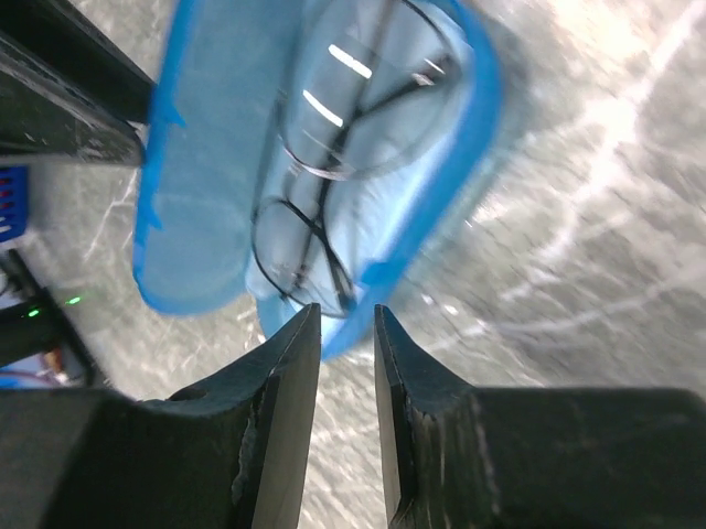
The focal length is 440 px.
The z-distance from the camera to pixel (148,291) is 6.8 in.
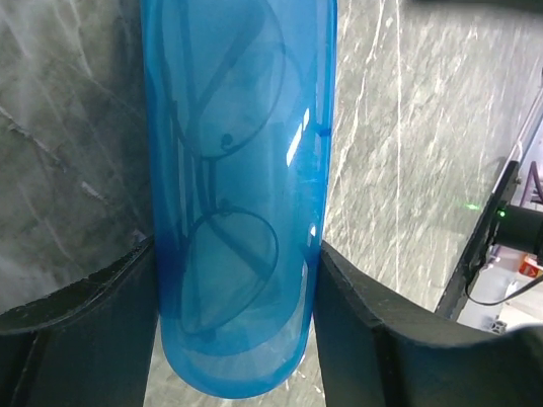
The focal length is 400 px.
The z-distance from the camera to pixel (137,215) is 5.9 in.
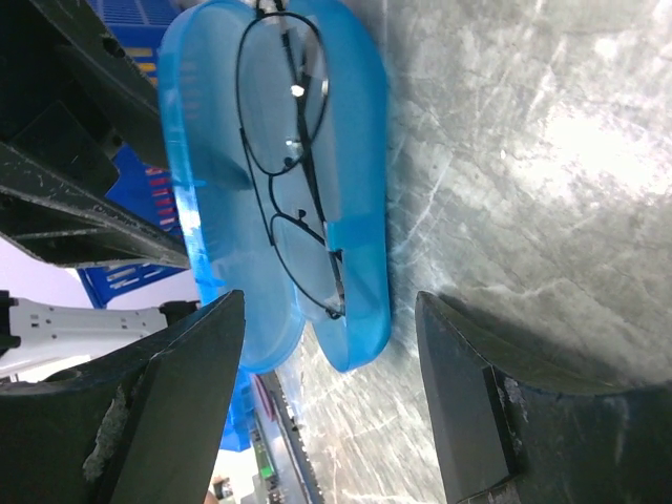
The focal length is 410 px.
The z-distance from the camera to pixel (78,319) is 19.5 in.
